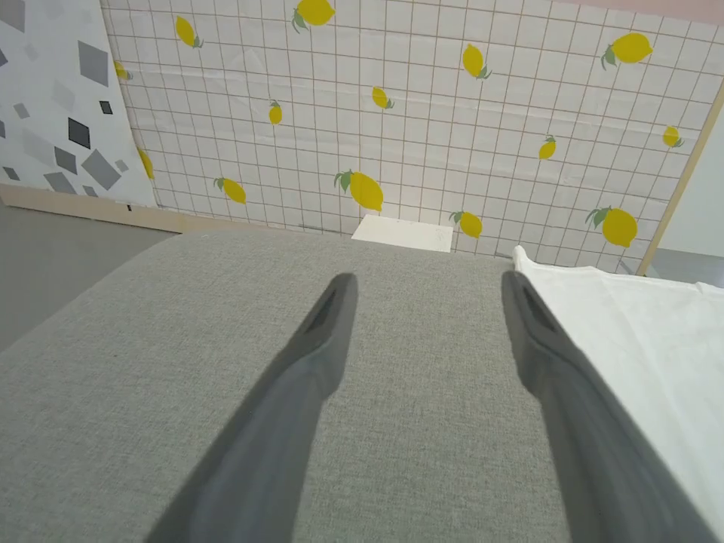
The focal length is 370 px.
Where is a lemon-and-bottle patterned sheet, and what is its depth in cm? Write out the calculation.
Location: (495, 118)
Edges: (136, 136), (697, 136)
Apparent size = 697 - 136 = 561 px
Physical size ≈ 125.5 cm
Distance = focal length · physical size / apparent size = 370 · 125.5 / 561 = 82.8 cm
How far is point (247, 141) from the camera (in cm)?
86.3
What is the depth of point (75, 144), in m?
0.924
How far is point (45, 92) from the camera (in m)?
0.855
